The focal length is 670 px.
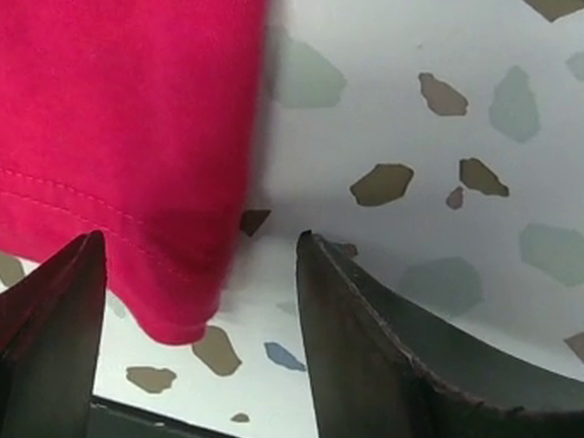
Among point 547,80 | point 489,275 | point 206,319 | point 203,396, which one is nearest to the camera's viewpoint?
point 547,80

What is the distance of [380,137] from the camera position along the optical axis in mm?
132

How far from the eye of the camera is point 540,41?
4.43 inches

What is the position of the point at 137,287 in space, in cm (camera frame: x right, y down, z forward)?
(-3.7, 1.6, 16.0)

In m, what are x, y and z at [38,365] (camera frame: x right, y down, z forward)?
(-0.034, 0.020, 0.087)

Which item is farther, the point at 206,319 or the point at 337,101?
the point at 206,319

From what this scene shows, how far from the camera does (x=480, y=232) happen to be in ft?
0.448

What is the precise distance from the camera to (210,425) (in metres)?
0.205

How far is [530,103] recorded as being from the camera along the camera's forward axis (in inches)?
4.68

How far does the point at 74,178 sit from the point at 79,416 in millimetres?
63

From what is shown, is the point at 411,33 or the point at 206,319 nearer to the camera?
the point at 411,33

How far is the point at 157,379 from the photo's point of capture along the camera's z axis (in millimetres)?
202

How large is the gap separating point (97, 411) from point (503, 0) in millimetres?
178

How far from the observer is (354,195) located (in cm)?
14.2

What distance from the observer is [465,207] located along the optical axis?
0.441 feet

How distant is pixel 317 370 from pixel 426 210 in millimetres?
38

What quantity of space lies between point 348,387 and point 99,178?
82mm

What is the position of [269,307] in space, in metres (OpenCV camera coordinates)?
(-0.006, 0.022, 0.169)

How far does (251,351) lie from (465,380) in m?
0.111

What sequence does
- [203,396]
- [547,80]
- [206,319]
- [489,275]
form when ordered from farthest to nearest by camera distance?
[203,396]
[206,319]
[489,275]
[547,80]

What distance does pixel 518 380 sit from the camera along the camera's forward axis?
0.075 m

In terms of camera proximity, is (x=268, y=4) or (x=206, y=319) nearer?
(x=268, y=4)

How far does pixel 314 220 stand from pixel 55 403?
7.0 cm
